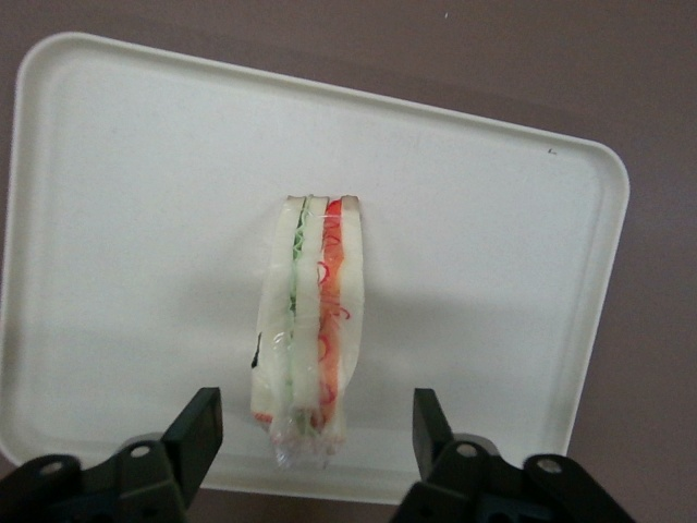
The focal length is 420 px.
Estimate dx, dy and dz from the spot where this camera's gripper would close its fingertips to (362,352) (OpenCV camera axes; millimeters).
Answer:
(19, 5, 120)

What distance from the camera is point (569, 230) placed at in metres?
0.287

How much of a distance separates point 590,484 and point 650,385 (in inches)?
10.87

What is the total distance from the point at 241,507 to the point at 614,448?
277mm

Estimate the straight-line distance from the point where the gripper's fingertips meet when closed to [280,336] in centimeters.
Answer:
4.5

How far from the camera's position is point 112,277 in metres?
0.259

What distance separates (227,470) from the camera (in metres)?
0.284

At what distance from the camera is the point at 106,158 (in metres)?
0.250

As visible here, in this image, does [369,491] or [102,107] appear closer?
[102,107]

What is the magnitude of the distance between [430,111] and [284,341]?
6.60 inches

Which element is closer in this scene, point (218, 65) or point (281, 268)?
point (281, 268)

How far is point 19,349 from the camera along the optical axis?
25.9cm

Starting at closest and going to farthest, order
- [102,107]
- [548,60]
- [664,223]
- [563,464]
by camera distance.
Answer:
[563,464], [102,107], [548,60], [664,223]

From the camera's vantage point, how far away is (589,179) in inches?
11.16

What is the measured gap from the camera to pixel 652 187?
291 millimetres

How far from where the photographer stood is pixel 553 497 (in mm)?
91

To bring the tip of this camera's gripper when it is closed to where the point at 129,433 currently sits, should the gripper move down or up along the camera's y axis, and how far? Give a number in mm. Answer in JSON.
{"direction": "down", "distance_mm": 56}

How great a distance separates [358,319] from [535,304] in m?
0.148

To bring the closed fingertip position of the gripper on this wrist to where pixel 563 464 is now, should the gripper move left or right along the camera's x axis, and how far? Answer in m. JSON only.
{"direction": "right", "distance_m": 0.063}

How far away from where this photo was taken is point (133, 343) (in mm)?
266

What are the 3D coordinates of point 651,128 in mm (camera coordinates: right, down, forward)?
(204, -94, 285)

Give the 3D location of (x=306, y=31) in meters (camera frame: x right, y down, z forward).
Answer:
(-0.027, -0.143, 0.254)

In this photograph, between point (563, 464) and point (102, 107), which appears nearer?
point (563, 464)

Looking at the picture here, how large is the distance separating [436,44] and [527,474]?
0.250 m

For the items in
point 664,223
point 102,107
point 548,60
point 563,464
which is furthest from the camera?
point 664,223

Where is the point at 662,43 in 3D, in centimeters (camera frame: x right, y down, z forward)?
(20.5, -14.8, 27.8)

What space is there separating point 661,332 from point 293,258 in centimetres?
27.6
